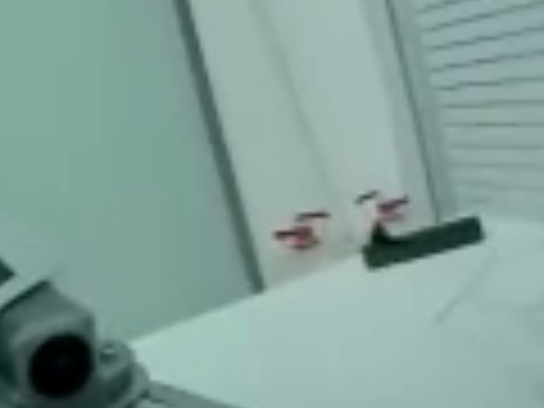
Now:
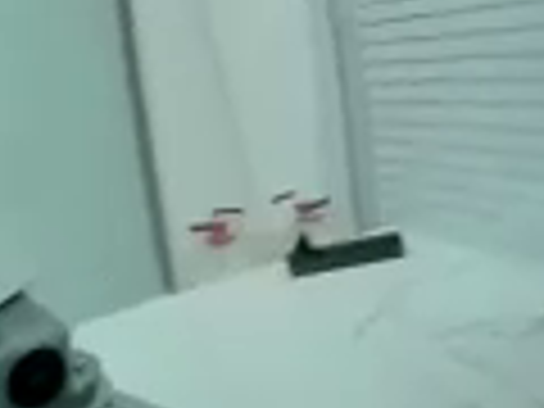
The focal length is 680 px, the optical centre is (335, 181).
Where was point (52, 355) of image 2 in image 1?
[75, 342]
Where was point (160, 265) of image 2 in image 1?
[248, 273]
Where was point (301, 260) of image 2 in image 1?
[377, 252]
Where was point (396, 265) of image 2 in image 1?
[476, 249]
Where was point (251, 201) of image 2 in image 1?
[334, 204]
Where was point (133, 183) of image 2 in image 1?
[212, 198]
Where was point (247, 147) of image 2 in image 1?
[324, 151]
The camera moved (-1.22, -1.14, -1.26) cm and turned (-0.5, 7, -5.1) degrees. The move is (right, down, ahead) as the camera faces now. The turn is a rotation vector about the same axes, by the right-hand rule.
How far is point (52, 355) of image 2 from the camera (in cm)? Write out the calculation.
Match in image 1: (75, 342)
Lens distortion: too large to triangulate
Depth ≈ 18.1 cm
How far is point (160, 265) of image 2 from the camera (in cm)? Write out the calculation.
Match in image 1: (248, 273)
Lens distortion: small
Without the rotation = (248, 273) rotated by (0.5, -7, 5.1) degrees = (154, 257)
Parallax in y = 257 − 265 = -8 px, too small to triangulate
Depth ≈ 159.8 cm
